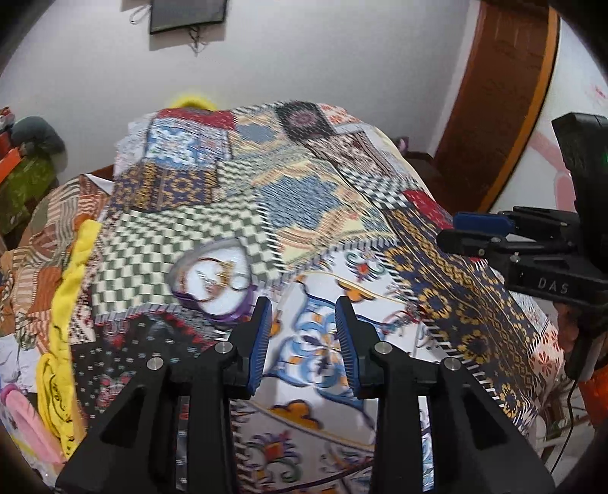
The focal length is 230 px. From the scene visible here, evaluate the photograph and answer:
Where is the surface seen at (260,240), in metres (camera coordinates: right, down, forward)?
(-0.057, -0.006, 0.299)

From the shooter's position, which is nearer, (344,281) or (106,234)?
(344,281)

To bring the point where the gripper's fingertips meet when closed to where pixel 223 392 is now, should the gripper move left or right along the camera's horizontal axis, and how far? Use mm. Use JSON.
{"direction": "left", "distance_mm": 25}

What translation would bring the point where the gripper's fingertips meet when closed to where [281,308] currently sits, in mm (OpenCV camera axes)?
(-23, 28, 96)

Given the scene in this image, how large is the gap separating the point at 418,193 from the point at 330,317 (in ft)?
1.094

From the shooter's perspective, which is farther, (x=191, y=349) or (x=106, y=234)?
(x=106, y=234)

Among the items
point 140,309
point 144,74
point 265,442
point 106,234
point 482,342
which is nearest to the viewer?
point 265,442

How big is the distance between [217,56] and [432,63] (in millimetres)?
1559

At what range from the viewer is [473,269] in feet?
0.882

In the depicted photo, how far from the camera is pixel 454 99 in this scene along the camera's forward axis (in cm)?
142.6

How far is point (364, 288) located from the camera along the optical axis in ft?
0.750

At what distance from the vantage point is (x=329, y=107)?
0.694 metres

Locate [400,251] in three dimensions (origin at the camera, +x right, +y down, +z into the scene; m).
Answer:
(0.124, 0.008, 0.284)

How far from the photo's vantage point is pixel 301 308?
0.701 ft

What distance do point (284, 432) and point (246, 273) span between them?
0.532 ft

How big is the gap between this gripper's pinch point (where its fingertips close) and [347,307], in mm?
29

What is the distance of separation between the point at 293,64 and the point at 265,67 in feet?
0.537

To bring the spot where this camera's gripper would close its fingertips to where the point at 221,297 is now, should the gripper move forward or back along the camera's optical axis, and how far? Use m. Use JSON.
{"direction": "forward", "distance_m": 0.090}

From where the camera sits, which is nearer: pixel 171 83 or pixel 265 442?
pixel 265 442

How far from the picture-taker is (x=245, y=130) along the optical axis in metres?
0.606

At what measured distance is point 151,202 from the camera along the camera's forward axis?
0.339 metres

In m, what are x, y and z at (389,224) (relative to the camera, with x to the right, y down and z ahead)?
(0.125, -0.030, 0.327)

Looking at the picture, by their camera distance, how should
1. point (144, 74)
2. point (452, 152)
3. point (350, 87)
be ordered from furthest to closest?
point (452, 152) > point (350, 87) > point (144, 74)

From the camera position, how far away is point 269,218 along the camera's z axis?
1.051 feet

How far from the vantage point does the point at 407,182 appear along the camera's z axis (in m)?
0.532

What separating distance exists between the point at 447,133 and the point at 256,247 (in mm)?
2139

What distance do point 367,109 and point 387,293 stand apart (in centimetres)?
162.5
